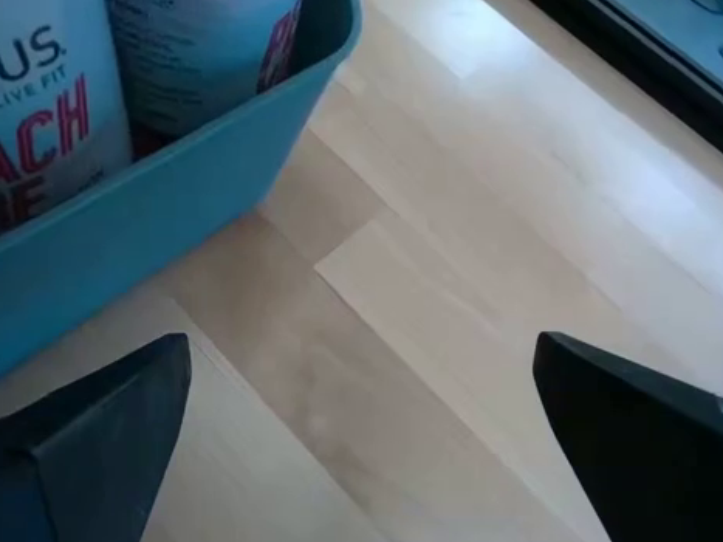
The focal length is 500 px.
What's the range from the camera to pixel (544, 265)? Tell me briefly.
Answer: The camera sees pixel (544, 265) at a depth of 22.8 centimeters.
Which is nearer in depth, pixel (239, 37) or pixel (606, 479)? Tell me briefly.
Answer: Between pixel (239, 37) and pixel (606, 479), the lens is nearest to pixel (606, 479).
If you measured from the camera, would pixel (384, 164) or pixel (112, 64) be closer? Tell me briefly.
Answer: Of pixel (384, 164) and pixel (112, 64), the camera is closer to pixel (112, 64).
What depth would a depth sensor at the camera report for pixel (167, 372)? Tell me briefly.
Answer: Seen from the camera, pixel (167, 372) lies at a depth of 8.9 centimeters.
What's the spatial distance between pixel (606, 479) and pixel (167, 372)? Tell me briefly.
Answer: In the real scene, pixel (606, 479) and pixel (167, 372) are separated by 8.0 centimeters, point to point.
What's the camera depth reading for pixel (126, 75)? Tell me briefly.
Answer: Relative to the camera, pixel (126, 75) sits at a depth of 12.1 centimeters.
